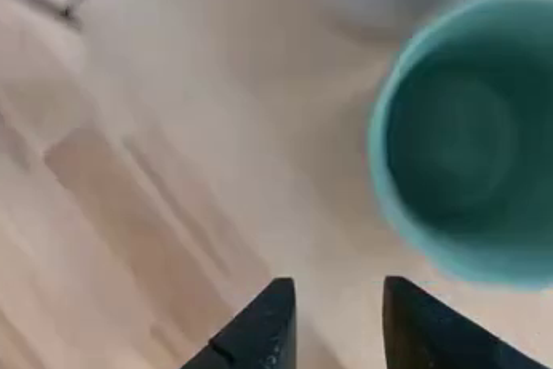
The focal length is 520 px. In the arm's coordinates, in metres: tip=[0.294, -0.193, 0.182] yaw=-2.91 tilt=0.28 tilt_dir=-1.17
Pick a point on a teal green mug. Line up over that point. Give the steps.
Teal green mug: at (525, 114)
Where the gripper would land: (331, 226)
Gap right in the picture: about 0.084 m
Gap up in the picture: about 0.052 m
Picture right, in the arm's axes = (cos(yaw), sin(yaw)) = (cos(-2.91), sin(-2.91)) = (-0.973, -0.230)
Picture up, in the arm's axes = (-sin(yaw), cos(yaw)) = (0.230, -0.973)
Move = gap right * picture right + gap up * picture up = 0.084 * (-0.973, -0.230) + 0.052 * (0.230, -0.973) = (-0.070, -0.070) m
Target = tip + move = (0.294, -0.193) + (-0.070, -0.070) = (0.224, -0.263) m
Length of the move = sqrt((-0.070)^2 + (-0.070)^2) = 0.099 m
Already lined up (within 0.02 m)? 0.099 >= 0.02, so no
